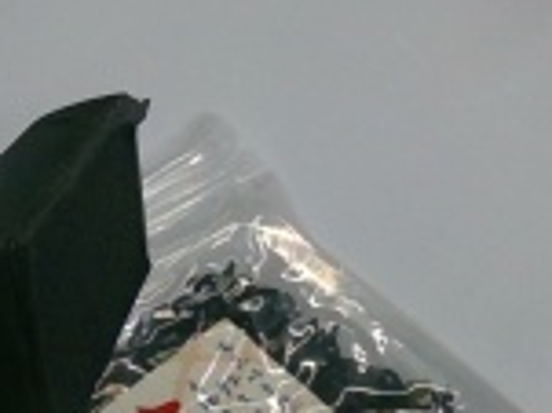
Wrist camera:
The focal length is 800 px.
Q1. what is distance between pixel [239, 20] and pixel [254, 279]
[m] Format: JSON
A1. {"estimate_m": 0.137}

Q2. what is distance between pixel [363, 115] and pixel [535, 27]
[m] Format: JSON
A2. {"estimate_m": 0.102}

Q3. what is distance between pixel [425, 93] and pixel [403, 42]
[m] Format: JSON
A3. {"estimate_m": 0.032}

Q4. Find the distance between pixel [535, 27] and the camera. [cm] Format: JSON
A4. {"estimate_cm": 34.7}

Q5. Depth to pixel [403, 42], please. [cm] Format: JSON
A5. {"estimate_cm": 33.6}

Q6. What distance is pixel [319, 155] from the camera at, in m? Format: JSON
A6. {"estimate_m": 0.295}

